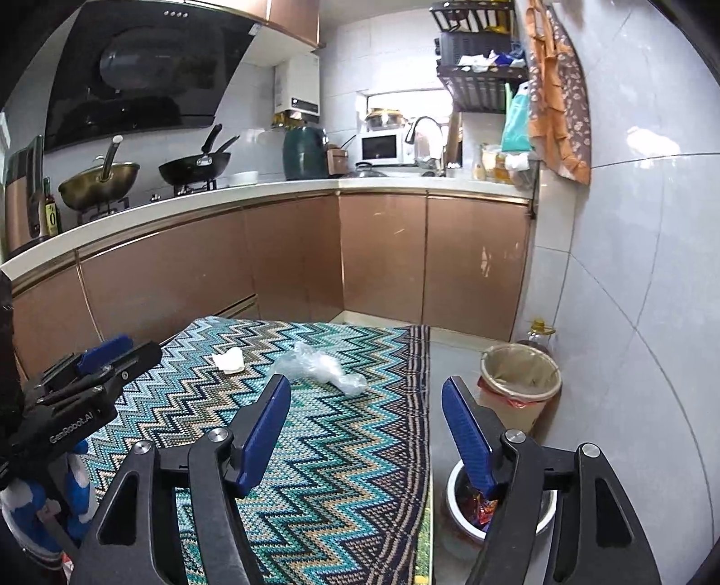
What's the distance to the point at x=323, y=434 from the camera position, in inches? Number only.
13.7
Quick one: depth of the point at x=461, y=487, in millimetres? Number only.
474
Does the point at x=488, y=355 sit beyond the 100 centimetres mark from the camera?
No
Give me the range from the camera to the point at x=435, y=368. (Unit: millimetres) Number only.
1173
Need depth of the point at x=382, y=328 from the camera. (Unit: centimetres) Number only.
59.6
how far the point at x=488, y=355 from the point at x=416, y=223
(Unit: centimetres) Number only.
66.6
